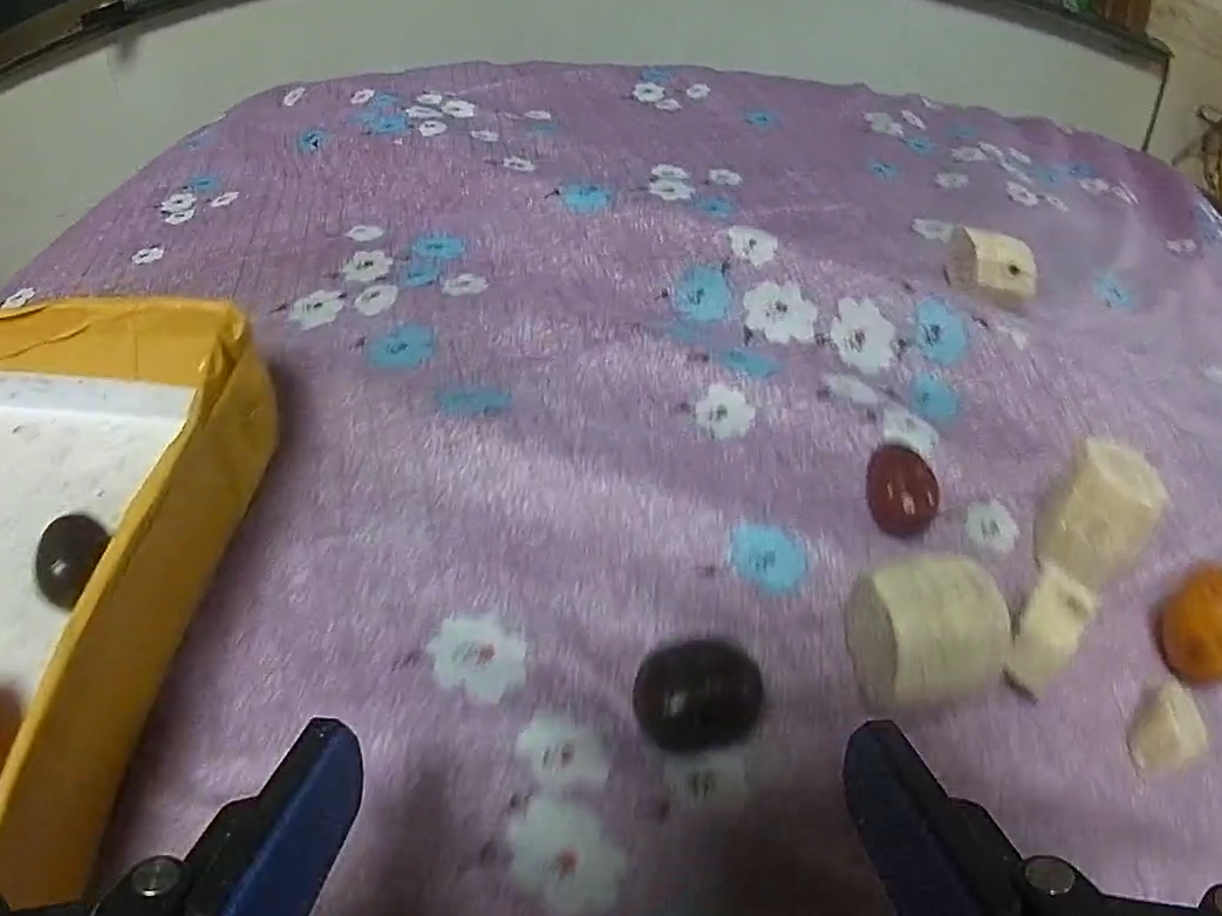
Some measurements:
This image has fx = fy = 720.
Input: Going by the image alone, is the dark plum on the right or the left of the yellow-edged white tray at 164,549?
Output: right
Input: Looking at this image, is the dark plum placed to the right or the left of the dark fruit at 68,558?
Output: right
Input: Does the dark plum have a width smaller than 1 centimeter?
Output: Nope
